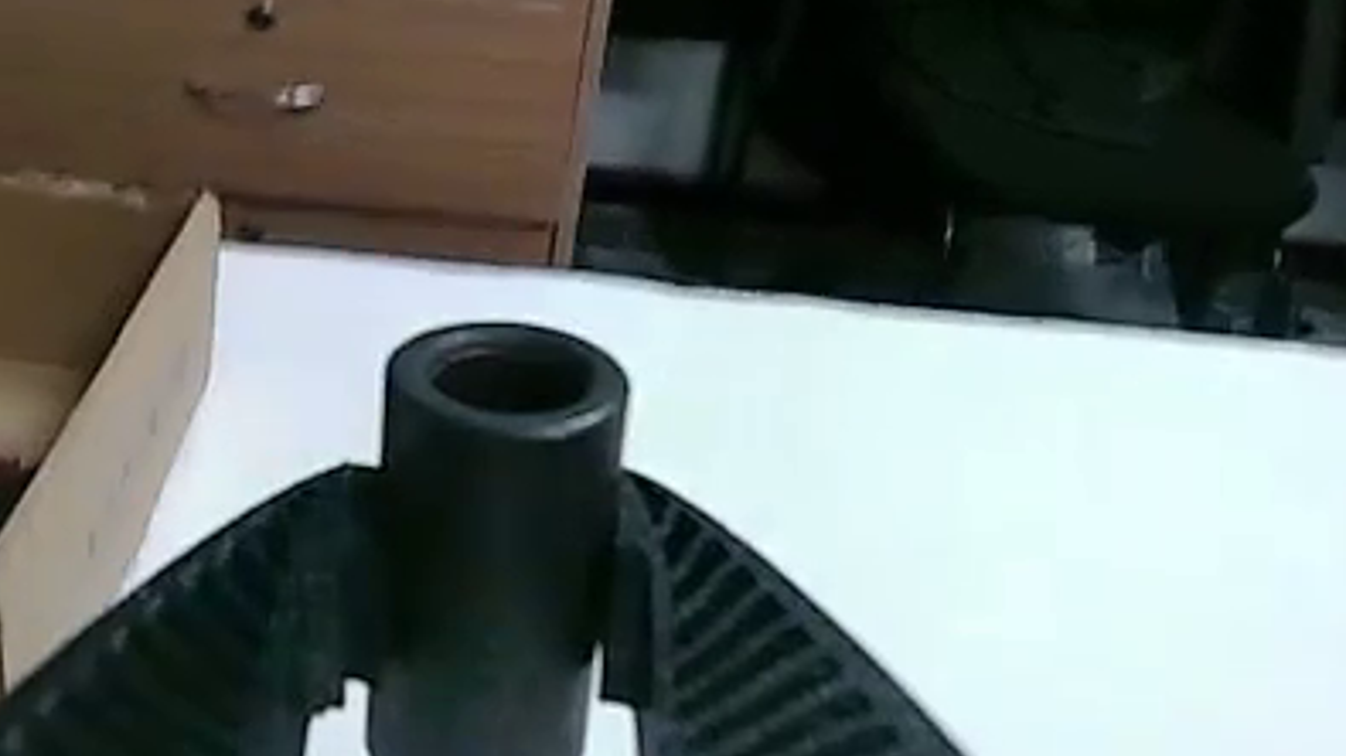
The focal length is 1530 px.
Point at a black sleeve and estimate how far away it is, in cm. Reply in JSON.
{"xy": [502, 488], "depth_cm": 12.2}
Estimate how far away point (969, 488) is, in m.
0.371
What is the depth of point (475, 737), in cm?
12.9
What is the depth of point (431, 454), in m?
0.123
